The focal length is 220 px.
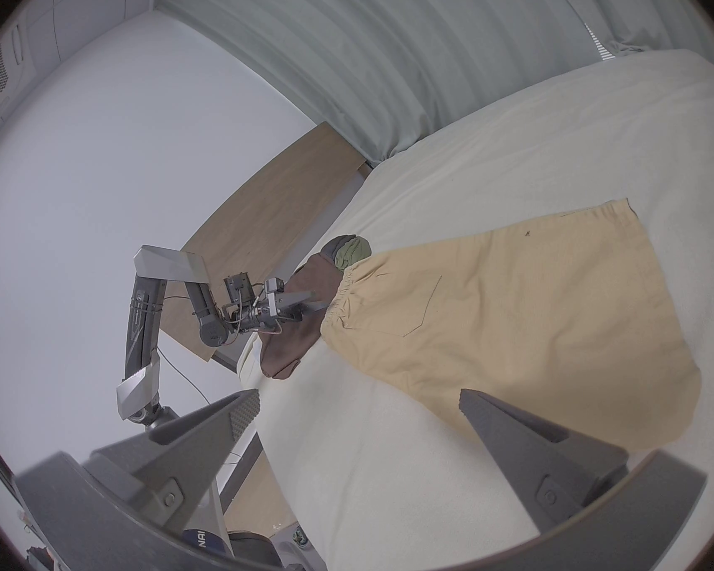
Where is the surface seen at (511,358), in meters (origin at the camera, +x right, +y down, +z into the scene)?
(0.153, 0.073, 0.179)

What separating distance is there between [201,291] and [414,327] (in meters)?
0.412

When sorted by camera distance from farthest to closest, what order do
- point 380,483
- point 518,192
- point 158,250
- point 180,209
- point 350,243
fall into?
point 180,209 → point 350,243 → point 158,250 → point 518,192 → point 380,483

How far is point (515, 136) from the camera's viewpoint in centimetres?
39.8

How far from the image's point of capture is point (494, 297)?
0.220 metres

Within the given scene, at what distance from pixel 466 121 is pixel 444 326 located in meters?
0.992

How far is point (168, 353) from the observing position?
2.472ft

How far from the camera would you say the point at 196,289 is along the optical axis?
38.0 cm

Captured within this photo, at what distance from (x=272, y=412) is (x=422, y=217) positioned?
558 millimetres

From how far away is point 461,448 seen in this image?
6.30 inches

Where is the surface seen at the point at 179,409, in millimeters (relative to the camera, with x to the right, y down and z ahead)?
(-829, 578, 746)

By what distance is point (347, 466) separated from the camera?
8.81 inches

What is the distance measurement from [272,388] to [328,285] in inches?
11.83

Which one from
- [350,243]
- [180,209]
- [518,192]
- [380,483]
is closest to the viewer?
[380,483]

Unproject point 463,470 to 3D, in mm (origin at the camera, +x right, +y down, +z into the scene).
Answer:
(95, 165, 145)

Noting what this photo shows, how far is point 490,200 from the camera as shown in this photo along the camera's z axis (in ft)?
1.117

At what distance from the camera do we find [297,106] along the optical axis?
115.6 centimetres

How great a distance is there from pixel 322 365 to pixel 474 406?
14.48 inches

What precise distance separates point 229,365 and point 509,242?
109.0cm

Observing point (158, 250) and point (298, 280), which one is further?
point (298, 280)

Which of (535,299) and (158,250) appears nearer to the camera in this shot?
(535,299)

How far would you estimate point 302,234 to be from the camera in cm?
111.3

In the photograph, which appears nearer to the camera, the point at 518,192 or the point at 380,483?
the point at 380,483
